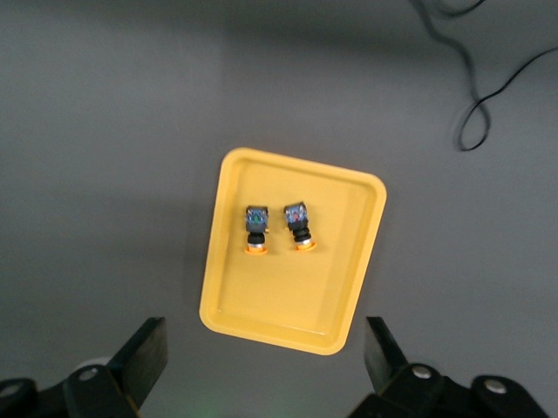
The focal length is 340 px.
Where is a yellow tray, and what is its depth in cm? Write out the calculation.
Pixel: (289, 298)
Edge pixels: (211, 235), (365, 268)
Apparent size = sqrt((365 - 211)^2 + (268 - 235)^2) = 157 px
Physical size: about 26.5 cm
Depth = focal length * physical size / apparent size = 340 * 26.5 / 157 = 57.4 cm
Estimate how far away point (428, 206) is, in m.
0.559
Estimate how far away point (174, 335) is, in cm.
65.4
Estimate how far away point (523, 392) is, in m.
0.096
